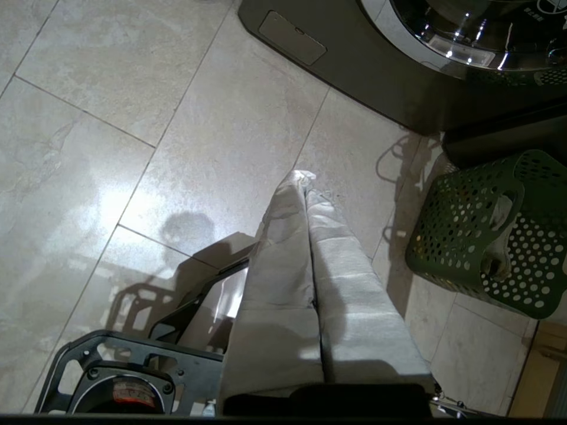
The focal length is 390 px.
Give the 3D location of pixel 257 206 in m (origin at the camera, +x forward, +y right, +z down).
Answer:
(1.036, -0.074, -0.015)

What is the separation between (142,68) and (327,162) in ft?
1.81

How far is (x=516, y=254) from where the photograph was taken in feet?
3.69

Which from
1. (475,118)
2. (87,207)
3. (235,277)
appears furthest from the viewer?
(475,118)

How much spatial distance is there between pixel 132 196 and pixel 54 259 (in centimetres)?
22.9

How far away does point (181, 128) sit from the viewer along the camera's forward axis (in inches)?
38.50

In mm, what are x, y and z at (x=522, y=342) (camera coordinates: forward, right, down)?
(1363, 835, 455)

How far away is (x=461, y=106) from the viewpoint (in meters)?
0.99

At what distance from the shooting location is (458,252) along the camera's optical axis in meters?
0.98

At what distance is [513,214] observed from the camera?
2.855ft

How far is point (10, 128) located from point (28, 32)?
0.23m

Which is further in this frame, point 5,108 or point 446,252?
point 446,252

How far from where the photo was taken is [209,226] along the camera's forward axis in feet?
3.27

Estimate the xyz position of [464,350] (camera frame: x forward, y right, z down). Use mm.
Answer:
(1270, 590, 455)

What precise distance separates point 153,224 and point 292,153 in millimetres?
418

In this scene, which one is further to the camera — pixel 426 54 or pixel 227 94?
pixel 227 94

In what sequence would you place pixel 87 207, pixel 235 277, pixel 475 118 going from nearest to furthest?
pixel 235 277 → pixel 87 207 → pixel 475 118

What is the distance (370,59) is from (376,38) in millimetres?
78

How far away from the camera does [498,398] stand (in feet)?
4.31

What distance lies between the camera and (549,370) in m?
1.29

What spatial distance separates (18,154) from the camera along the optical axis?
0.86 m

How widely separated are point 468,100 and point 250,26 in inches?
22.65

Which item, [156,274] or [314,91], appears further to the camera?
[314,91]
